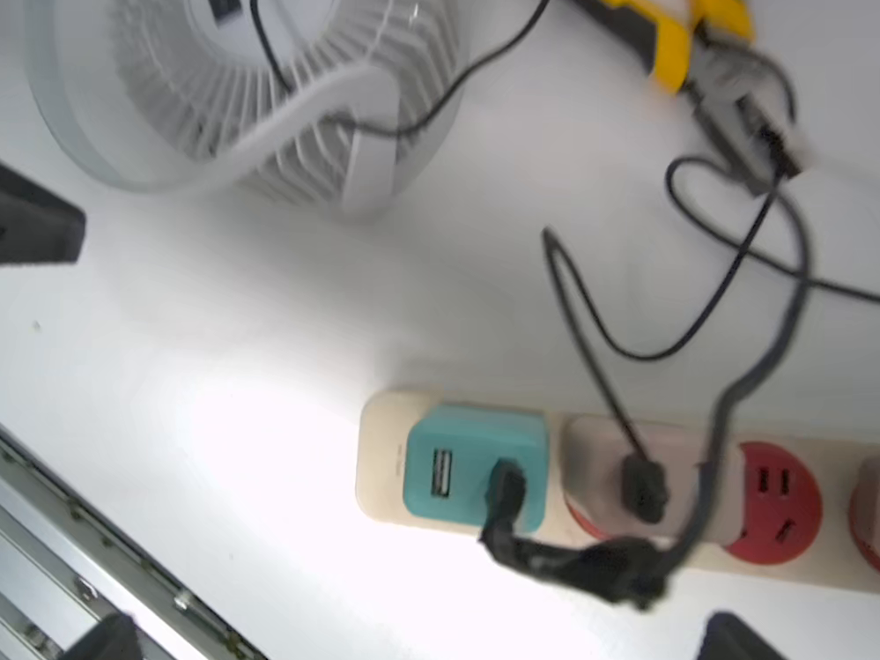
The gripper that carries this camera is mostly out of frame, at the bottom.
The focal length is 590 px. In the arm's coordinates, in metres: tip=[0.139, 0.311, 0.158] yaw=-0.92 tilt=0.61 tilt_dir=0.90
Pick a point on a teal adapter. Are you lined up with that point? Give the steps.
Teal adapter: at (476, 470)
Where the gripper would land if lowered straight down: (463, 531)
Error right in the picture ~ 0.004 m
Error up in the picture ~ 0.016 m
Picture right, in the arm's axes = (cos(yaw), sin(yaw)) = (cos(-0.92), sin(-0.92)) = (0.606, -0.796)
Picture up, in the arm's axes = (-sin(yaw), cos(yaw)) = (0.796, 0.606)
Move = error right * picture right + error up * picture up = 0.004 * (0.606, -0.796) + 0.016 * (0.796, 0.606) = (0.015, 0.007) m
Target = tip + move = (0.139, 0.311) + (0.015, 0.007) = (0.154, 0.318) m
Distance to move = sqrt(0.015**2 + 0.007**2) = 0.017 m
Lined up (within 0.02 m)? 0.017 < 0.02, so yes
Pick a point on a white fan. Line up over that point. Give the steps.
White fan: at (243, 3)
Where the gripper would land if lowered straight down: (463, 531)
Error right in the picture ~ -0.076 m
Error up in the picture ~ 0.159 m
Picture right, in the arm's axes = (cos(yaw), sin(yaw)) = (cos(-0.92), sin(-0.92)) = (0.606, -0.796)
Picture up, in the arm's axes = (-sin(yaw), cos(yaw)) = (0.796, 0.606)
Move = error right * picture right + error up * picture up = -0.076 * (0.606, -0.796) + 0.159 * (0.796, 0.606) = (0.081, 0.157) m
Target = tip + move = (0.139, 0.311) + (0.081, 0.157) = (0.220, 0.468) m
Distance to move = sqrt(0.081**2 + 0.157**2) = 0.177 m
Lined up before the move (within 0.02 m)? 0.177 >= 0.02, so no
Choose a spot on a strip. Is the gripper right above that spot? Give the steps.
Strip: at (772, 507)
Where the gripper would land if lowered straight down: (463, 531)
Error right in the picture ~ 0.097 m
Error up in the picture ~ 0.002 m
Picture right, in the arm's axes = (cos(yaw), sin(yaw)) = (cos(-0.92), sin(-0.92)) = (0.606, -0.796)
Picture up, in the arm's axes = (-sin(yaw), cos(yaw)) = (0.796, 0.606)
Move = error right * picture right + error up * picture up = 0.097 * (0.606, -0.796) + 0.002 * (0.796, 0.606) = (0.060, -0.076) m
Target = tip + move = (0.139, 0.311) + (0.060, -0.076) = (0.199, 0.235) m
Distance to move = sqrt(0.060**2 + (-0.076)**2) = 0.097 m
Lined up (within 0.02 m)? 0.097 >= 0.02, so no
